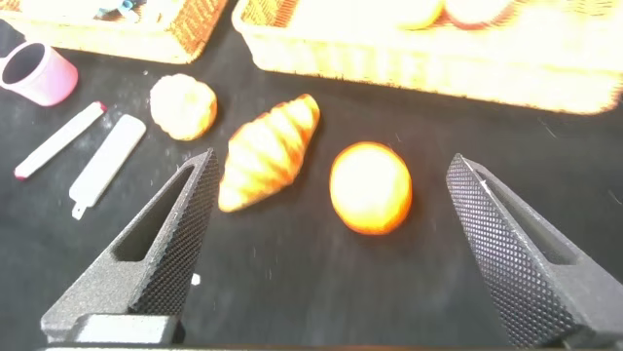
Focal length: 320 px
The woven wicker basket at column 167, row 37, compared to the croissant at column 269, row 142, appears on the left side in the image.
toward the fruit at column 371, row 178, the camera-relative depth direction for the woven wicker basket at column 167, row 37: closer
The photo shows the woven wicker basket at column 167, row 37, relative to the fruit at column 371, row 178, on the left.
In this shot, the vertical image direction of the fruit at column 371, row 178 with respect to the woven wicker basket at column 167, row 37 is down.
